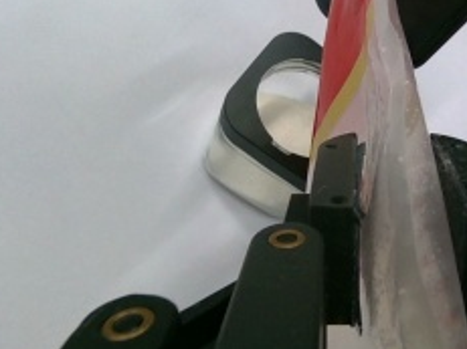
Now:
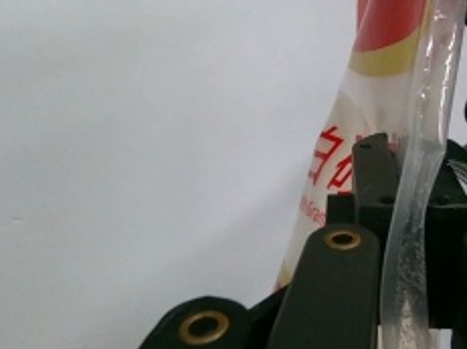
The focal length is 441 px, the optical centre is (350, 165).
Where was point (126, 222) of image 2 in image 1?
out of view
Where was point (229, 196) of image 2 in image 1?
[63, 108]
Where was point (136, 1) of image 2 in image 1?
out of view
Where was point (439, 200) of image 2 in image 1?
on the gripper
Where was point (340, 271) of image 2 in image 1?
on the gripper
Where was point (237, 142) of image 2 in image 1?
[78, 45]
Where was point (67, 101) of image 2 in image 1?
out of view
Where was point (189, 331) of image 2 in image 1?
on the gripper
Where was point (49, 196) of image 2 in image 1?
out of view
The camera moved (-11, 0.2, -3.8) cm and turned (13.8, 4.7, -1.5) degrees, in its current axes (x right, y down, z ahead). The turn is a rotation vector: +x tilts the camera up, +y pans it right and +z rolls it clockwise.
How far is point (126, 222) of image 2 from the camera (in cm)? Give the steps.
Same point in image 1: out of view, so can't triangulate
Estimated depth ~ 23.9 cm
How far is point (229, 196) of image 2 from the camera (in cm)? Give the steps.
Same point in image 1: (63, 108)
Lens distortion: small
Without the rotation = (63, 108) rotated by (-13.8, -4.7, 1.5) degrees = (10, 206)
Shift in x = 10 - 229 = -219 px
Pixels from centre = 10 - 350 = -340 px
Depth = (focal length * move right - pixels from centre * move ahead) / shift = (441 * (-11) - (-340) * (-3.8)) / (-219) = (-4851 - 1292) / (-219) = -6143 / (-219) = 28.1 cm
